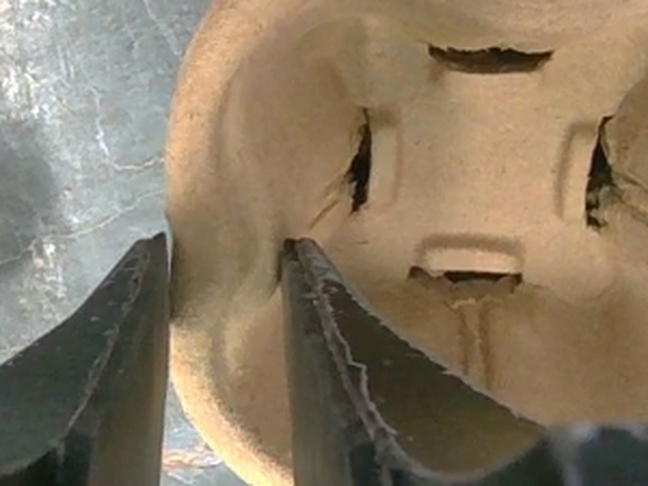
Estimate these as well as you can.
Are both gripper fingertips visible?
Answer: Yes, both tips are in view.
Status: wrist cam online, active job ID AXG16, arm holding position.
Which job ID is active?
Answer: The active job ID is AXG16.
Determine whether the point at (57, 243) or the point at (96, 303) is closer to the camera.
Answer: The point at (96, 303)
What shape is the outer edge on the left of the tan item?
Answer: It's rounded, curving smoothly.
Of the two, the point at (325, 63) and the pulp carrier at (534, 171), which is closest to the camera?
Answer: The point at (325, 63)
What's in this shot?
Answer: Two dark gripper fingers straddle the rim of a tan moulded-pulp carrier with slots in its base, on a grey, marbled surface.
